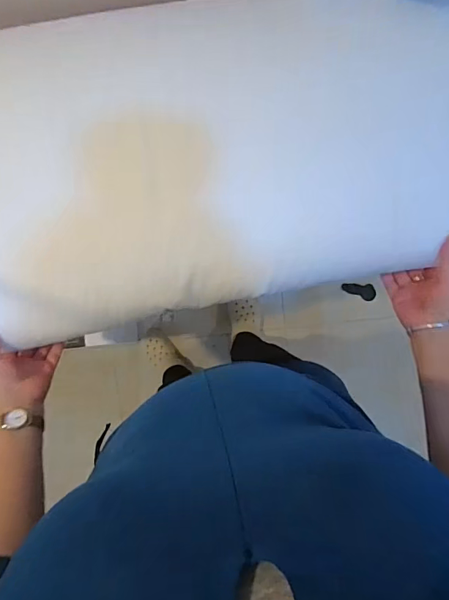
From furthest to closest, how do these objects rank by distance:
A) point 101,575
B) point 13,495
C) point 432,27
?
point 432,27
point 13,495
point 101,575

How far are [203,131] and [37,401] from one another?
40.6 centimetres

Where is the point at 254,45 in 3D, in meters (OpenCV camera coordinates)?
(0.036, -0.332, 0.539)

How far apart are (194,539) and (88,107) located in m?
0.473

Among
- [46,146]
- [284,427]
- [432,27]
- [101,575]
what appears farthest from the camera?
[432,27]

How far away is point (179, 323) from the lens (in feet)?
4.732

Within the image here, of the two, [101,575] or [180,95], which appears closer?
[101,575]

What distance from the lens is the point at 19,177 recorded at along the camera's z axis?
0.499 metres

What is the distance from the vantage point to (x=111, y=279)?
517 mm

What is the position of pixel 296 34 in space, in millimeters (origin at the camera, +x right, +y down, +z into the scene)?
(92, -351, 548)

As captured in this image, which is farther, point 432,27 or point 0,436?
point 432,27

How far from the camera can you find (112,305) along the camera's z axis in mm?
533

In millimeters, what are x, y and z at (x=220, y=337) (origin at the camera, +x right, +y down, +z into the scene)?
(-23, 131, 1473)

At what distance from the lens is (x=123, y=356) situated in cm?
144.2

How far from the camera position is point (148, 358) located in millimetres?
1391

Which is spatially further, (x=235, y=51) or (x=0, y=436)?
(x=235, y=51)

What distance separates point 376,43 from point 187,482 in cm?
59.9

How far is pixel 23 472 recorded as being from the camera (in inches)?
18.27

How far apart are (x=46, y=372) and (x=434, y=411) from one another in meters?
0.504

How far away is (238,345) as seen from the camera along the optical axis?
1.347m

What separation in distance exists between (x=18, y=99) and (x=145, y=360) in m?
1.022

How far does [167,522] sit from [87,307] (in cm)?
36.2

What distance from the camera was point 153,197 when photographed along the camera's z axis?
0.495 meters
